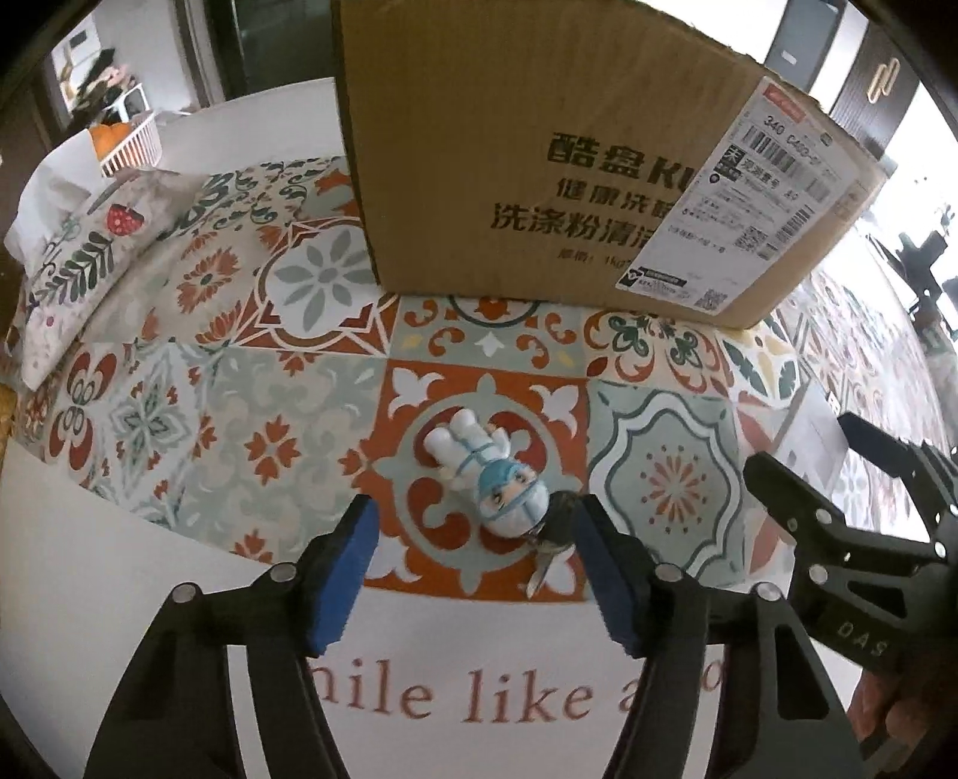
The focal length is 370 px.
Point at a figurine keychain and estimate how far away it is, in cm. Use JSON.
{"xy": [514, 501], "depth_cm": 12.1}
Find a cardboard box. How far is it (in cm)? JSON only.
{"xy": [524, 144], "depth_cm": 10.2}
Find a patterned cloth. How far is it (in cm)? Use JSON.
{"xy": [247, 382], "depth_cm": 15.8}
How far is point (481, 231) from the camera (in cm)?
14.3
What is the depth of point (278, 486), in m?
0.141
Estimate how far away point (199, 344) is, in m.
0.165
